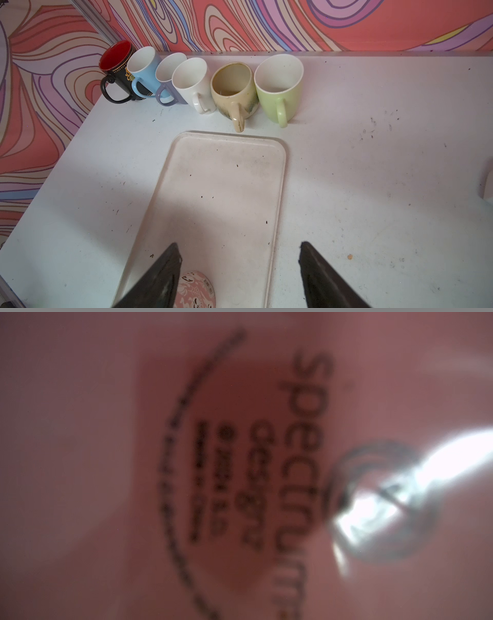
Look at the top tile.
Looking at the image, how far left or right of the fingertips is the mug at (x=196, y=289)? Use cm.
left 5.6 cm

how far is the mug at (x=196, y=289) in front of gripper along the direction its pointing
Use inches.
approximately 3.2 in

